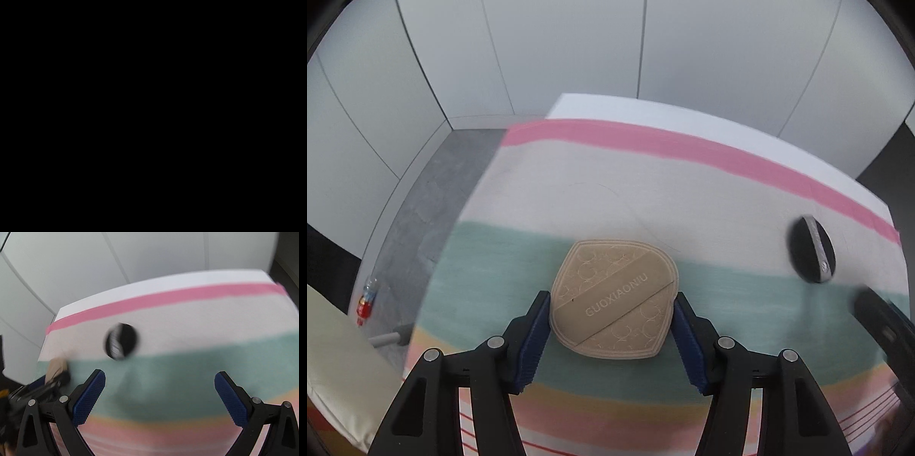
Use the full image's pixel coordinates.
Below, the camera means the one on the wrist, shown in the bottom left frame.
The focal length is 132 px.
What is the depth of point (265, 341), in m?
0.140
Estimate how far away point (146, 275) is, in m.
0.713
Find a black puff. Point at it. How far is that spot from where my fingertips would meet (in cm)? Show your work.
Where the fingertips would meet: at (159, 370), depth ≈ 12.9 cm
Black puff: at (121, 341), depth ≈ 17.4 cm
Forward = object depth - fingertip depth = 17.4 - 12.9 = 4.5 cm
Right of the fingertips ≈ -5.1 cm
Down from the fingertips ≈ -2.6 cm
Straight-line distance = √(forward² + right² + down²) = √(4.5² + (-5.1)² + (-2.6)²) = 7.3 cm
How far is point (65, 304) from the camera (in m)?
0.914
